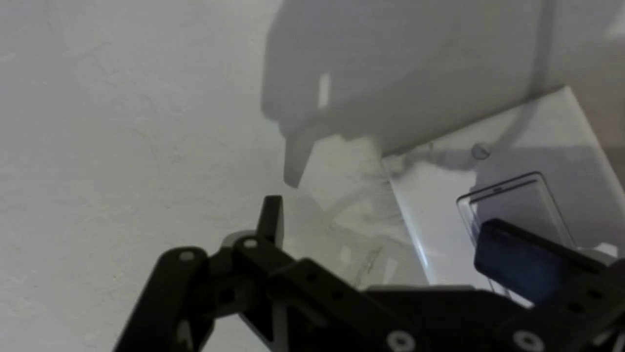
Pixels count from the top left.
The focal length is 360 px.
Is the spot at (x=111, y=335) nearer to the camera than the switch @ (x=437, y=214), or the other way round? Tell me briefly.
The switch @ (x=437, y=214) is the nearer one.
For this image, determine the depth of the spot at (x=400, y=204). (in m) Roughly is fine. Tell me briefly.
The camera is 0.15 meters from the spot at (x=400, y=204).
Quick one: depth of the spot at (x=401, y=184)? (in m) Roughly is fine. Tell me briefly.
It's roughly 0.15 meters from the lens.
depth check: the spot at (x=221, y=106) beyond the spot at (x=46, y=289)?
No.
